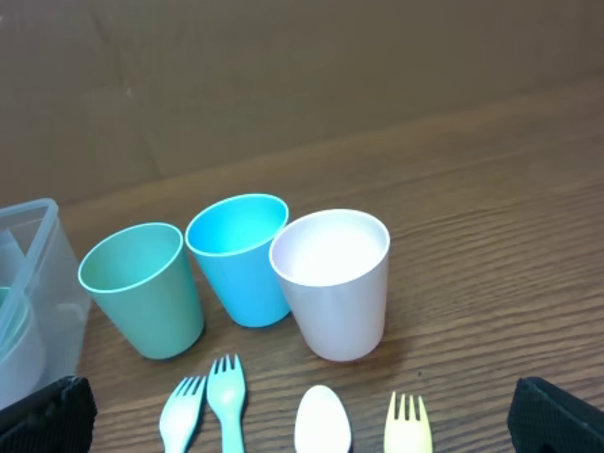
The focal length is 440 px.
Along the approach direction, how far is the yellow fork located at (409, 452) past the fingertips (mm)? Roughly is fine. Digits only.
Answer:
94
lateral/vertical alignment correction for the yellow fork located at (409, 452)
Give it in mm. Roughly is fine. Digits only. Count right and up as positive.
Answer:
[+60, -128]
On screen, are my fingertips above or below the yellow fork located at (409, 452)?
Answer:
above
